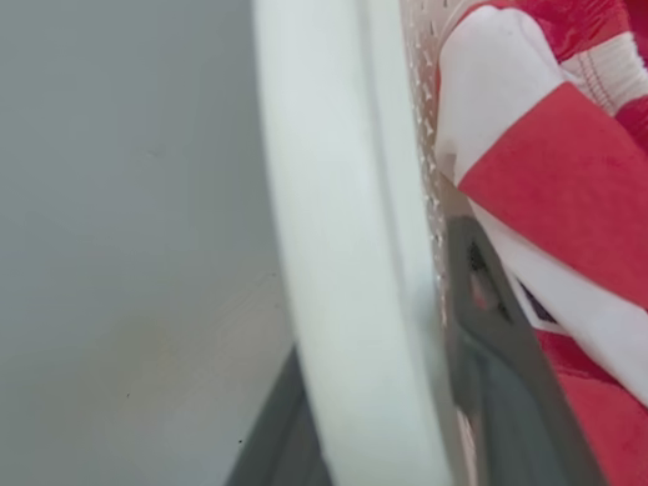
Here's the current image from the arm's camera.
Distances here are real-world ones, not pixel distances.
the spot at pixel (257, 306) to the spot at pixel (53, 209) straight line - 5 in
range to the spot at pixel (594, 130) - 5 in
depth reading for the spot at pixel (112, 252) - 15 in
camera range to the spot at pixel (53, 209) - 15 in
the spot at pixel (112, 252) → the spot at pixel (14, 469) length - 5 in
camera range to the spot at pixel (257, 306) - 14 in
the spot at pixel (84, 460) camera depth - 15 in
the spot at pixel (130, 135) depth (from camera) - 15 in
